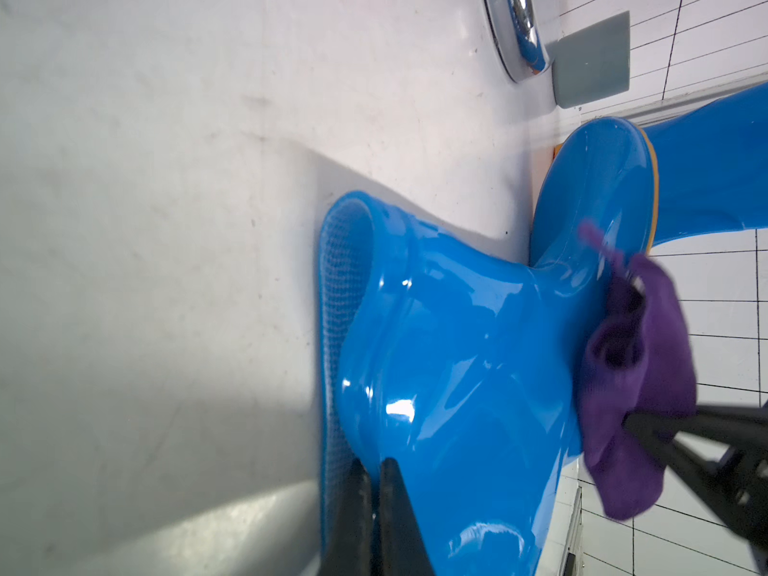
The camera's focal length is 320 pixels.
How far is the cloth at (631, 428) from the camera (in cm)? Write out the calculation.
Actual span: about 16.8 cm
Edges: (618, 519), (656, 264)
Span in the image = sqrt((656 - 618)^2 + (519 - 264)^2) = 258 px
Depth = focal length * actual span / span in the image = 320 * 16.8 / 258 = 20.8 cm
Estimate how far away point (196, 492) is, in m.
0.065
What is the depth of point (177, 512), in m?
0.062
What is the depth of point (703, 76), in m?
0.526
